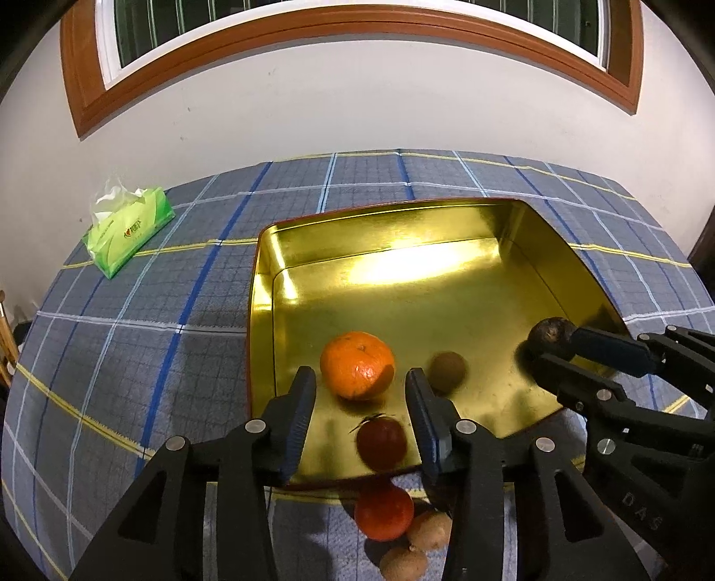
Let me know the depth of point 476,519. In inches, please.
roughly 1.6 inches
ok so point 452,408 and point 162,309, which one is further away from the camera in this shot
point 162,309
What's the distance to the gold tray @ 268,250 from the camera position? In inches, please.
roughly 7.9 inches
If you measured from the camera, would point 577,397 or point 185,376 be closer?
point 577,397
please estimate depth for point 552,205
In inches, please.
roughly 12.0 inches
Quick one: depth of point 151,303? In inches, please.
roughly 8.7 inches
